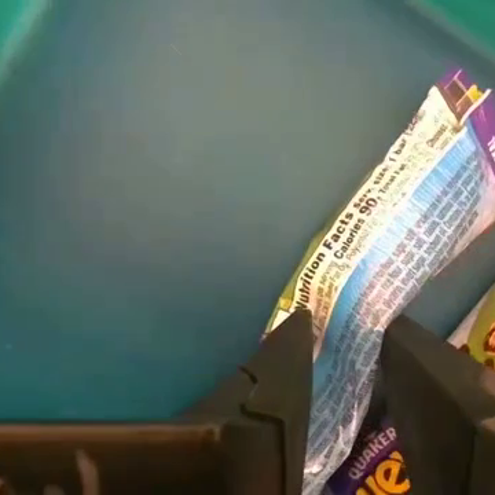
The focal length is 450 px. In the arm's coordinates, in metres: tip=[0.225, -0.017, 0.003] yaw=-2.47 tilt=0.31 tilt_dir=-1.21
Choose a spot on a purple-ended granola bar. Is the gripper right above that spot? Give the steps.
Purple-ended granola bar: at (392, 268)
Where the gripper would land: (348, 324)
Error right in the picture ≈ 0.011 m
Error up in the picture ≈ 0.013 m
Picture right, in the arm's axes = (cos(yaw), sin(yaw)) = (cos(-2.47), sin(-2.47)) = (-0.783, -0.622)
Picture up, in the arm's axes = (-sin(yaw), cos(yaw)) = (0.622, -0.783)
Move = error right * picture right + error up * picture up = 0.011 * (-0.783, -0.622) + 0.013 * (0.622, -0.783) = (-0.001, -0.017) m
Target = tip + move = (0.225, -0.017) + (-0.001, -0.017) = (0.224, -0.034) m
Distance to move = sqrt((-0.001)^2 + (-0.017)^2) = 0.017 m
Lined up (within 0.02 m)? 0.017 < 0.02, so yes
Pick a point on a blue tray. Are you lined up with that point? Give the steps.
Blue tray: at (69, 206)
Where the gripper would land: (348, 324)
Error right in the picture ≈ -0.072 m
Error up in the picture ≈ 0.029 m
Picture right, in the arm's axes = (cos(yaw), sin(yaw)) = (cos(-2.47), sin(-2.47)) = (-0.783, -0.622)
Picture up, in the arm's axes = (-sin(yaw), cos(yaw)) = (0.622, -0.783)
Move = error right * picture right + error up * picture up = -0.072 * (-0.783, -0.622) + 0.029 * (0.622, -0.783) = (0.074, 0.022) m
Target = tip + move = (0.225, -0.017) + (0.074, 0.022) = (0.299, 0.005) m
Distance to move = sqrt(0.074^2 + 0.022^2) = 0.077 m
Lined up (within 0.02 m)? 0.077 >= 0.02, so no
